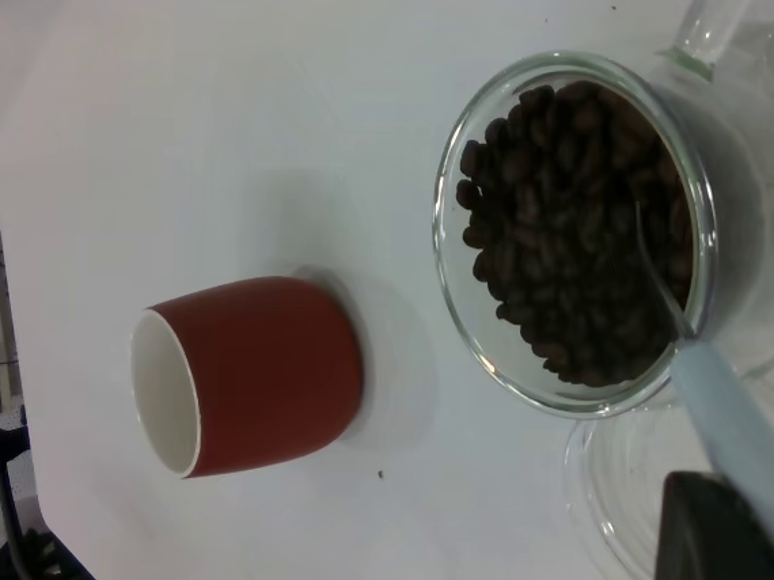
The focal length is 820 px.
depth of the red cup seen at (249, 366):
36.8 centimetres
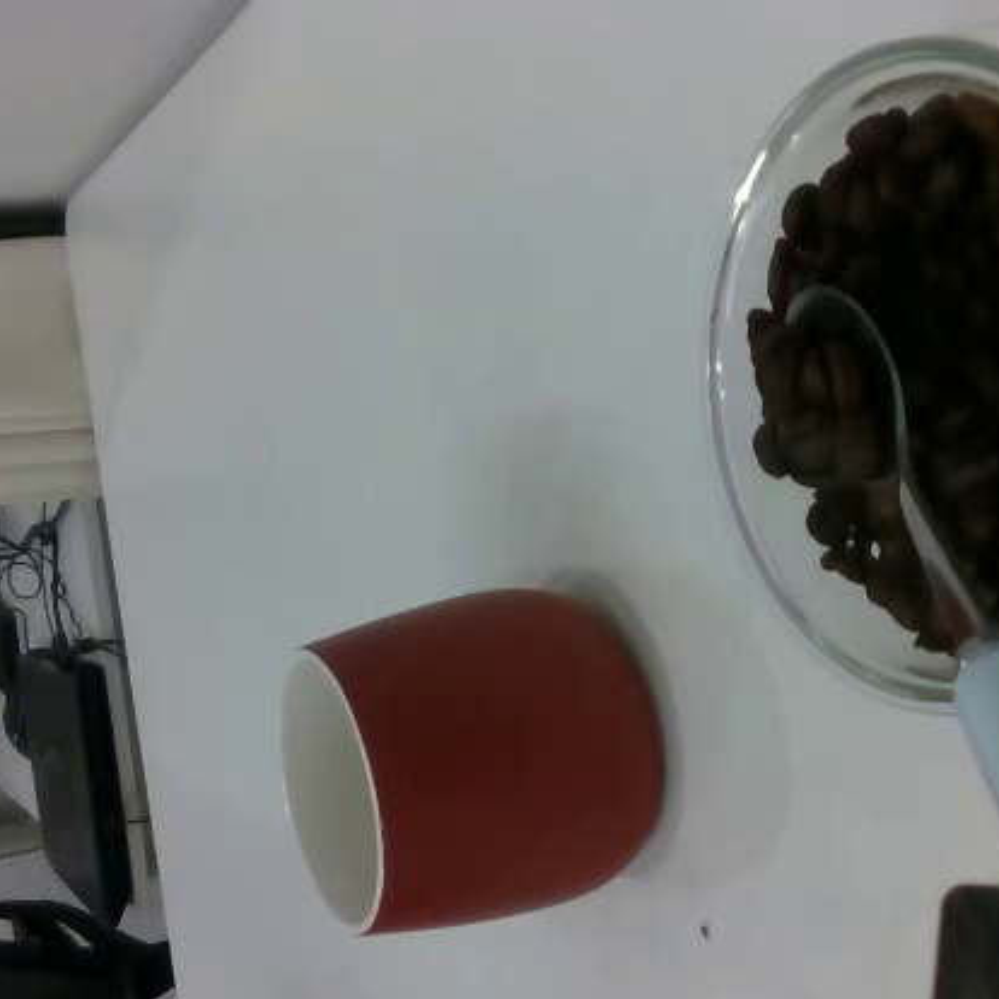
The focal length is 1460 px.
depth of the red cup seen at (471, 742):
37.9 centimetres
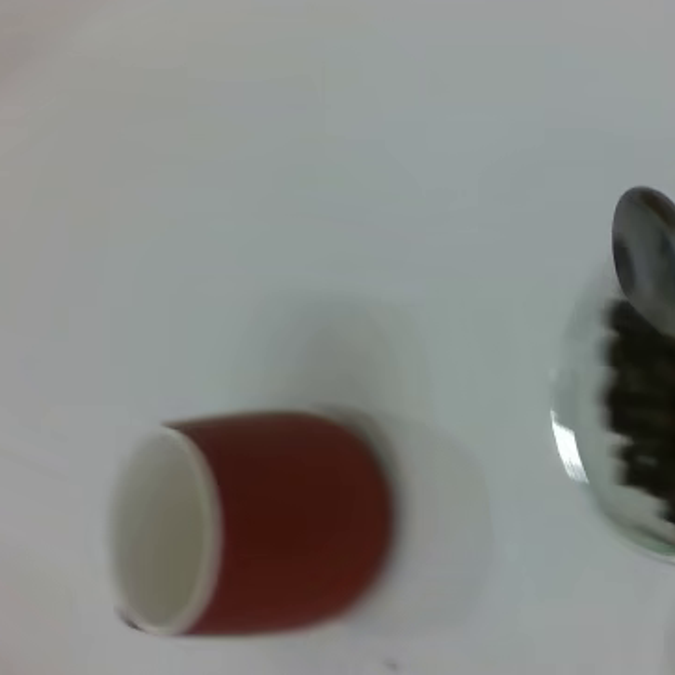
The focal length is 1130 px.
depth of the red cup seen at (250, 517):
40.7 centimetres
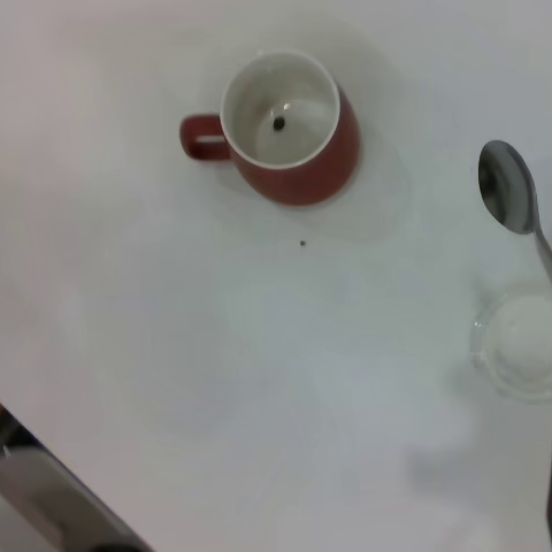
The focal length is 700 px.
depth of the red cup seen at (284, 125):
50.3 centimetres
